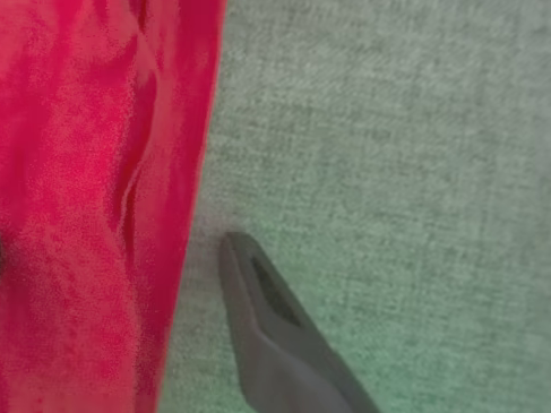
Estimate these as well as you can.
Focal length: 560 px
What's the distance to the surface at (x=385, y=66) from the camera position, in m? Just the number. 0.108
What's the distance to the surface at (x=363, y=158) from the camera position, in m? Just the number. 0.109
What's the distance to the surface at (x=439, y=206) from the camera position, in m? Just the number. 0.112
What's the distance to the surface at (x=277, y=89) from the camera position, in m? Just the number. 0.105
What's the distance to the surface at (x=239, y=84) from the camera position, in m? Just the number. 0.103
What's the distance to the surface at (x=484, y=196) from the camera position, in m? Just the number. 0.113
Distance of the surface at (x=421, y=35) from the lens, in m? Just the number. 0.109
